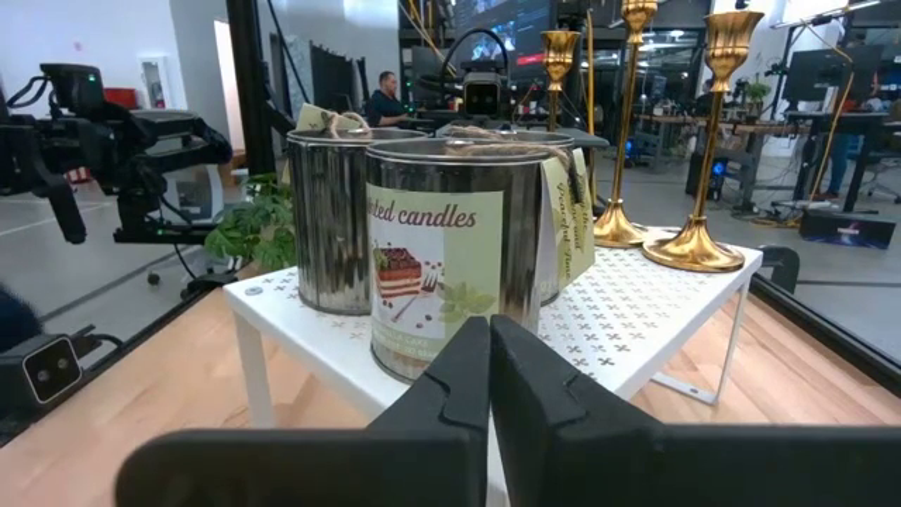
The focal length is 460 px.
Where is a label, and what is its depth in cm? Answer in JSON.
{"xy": [437, 231], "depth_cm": 15.6}
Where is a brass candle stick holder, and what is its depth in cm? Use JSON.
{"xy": [690, 252], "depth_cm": 31.6}
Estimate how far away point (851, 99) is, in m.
3.48
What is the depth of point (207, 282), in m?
0.63
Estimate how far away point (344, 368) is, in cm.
19.2
